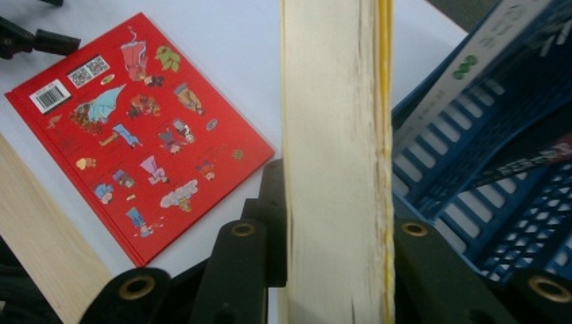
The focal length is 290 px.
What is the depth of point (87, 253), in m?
0.30
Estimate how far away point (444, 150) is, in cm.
33.3
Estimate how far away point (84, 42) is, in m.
0.35
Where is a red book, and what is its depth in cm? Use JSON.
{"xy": [154, 146], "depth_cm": 30.9}
